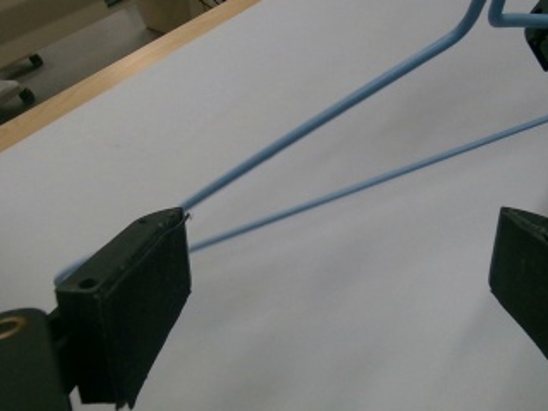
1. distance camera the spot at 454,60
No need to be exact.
~35cm
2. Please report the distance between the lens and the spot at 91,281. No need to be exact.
~7cm
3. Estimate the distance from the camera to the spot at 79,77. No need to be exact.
~171cm
